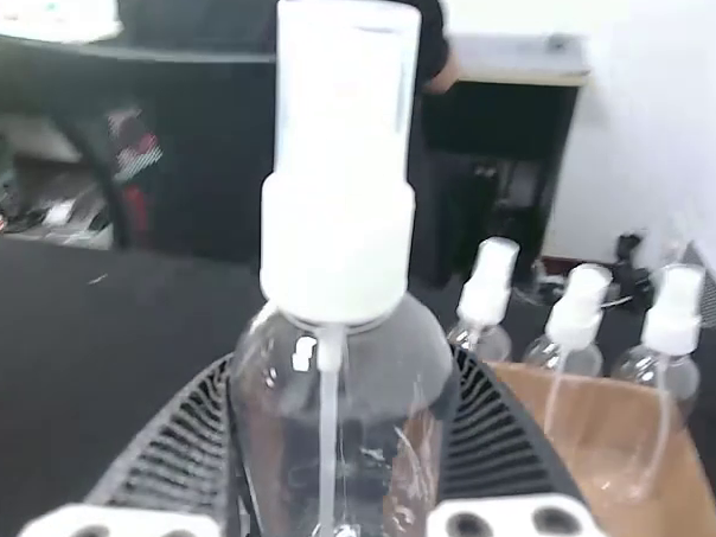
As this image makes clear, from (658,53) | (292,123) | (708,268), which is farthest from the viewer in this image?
(658,53)

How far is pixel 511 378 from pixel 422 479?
243 millimetres

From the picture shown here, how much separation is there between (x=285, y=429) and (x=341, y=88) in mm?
65

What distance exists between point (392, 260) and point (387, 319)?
0.01 m

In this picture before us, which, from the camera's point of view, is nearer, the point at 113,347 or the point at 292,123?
the point at 292,123

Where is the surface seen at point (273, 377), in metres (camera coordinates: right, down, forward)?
(-0.016, 0.021, 0.104)

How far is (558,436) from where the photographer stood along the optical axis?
0.35 m

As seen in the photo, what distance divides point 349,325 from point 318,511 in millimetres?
45

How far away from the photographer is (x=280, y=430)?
105 millimetres

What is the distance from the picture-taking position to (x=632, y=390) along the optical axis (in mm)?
321

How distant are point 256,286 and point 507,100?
1.34 meters

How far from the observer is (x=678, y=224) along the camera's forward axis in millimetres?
1247

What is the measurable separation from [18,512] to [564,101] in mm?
1620

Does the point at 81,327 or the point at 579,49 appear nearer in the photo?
the point at 81,327

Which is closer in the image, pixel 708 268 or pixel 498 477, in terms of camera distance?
pixel 498 477

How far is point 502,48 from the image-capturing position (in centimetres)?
160.2

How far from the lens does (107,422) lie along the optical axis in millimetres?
357

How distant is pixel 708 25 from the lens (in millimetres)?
1135

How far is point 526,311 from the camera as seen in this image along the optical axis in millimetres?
461

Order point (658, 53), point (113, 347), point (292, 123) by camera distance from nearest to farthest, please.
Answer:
point (292, 123), point (113, 347), point (658, 53)

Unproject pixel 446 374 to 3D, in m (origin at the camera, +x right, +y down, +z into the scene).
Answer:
(0.018, 0.022, 0.110)

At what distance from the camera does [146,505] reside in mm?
83

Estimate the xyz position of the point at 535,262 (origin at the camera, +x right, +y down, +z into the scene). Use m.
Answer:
(0.571, -0.019, 1.736)
